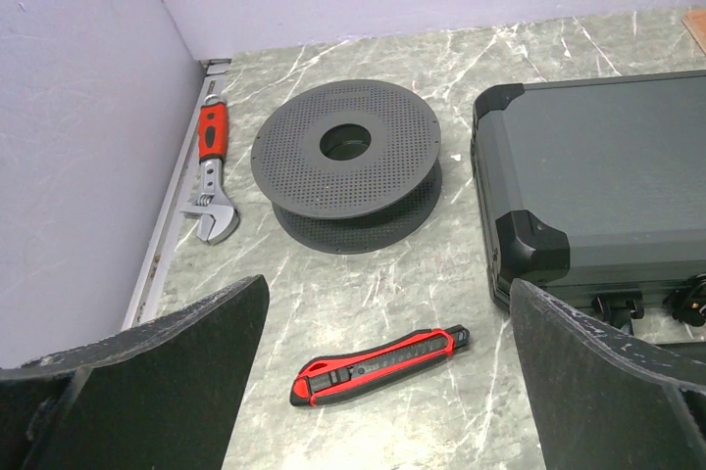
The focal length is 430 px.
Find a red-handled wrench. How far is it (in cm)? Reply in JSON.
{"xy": [208, 176], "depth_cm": 50.8}
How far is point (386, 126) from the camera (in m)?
0.449
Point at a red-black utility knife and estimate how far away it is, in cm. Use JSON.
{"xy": [380, 362], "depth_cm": 36.4}
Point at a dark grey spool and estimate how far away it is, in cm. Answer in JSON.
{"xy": [348, 162], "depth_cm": 42.6}
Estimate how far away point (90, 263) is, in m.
0.426
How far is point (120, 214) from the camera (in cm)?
47.4
